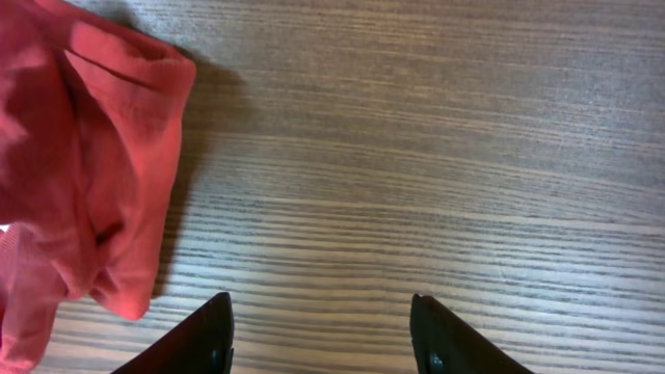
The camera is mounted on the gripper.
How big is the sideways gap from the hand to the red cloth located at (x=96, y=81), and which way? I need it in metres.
I'd say 0.099 metres left.
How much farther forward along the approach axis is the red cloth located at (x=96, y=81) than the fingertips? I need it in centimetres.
7.4 centimetres in the pointing direction.
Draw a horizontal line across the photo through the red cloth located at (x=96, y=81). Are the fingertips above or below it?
In the photo, the fingertips are below the red cloth located at (x=96, y=81).
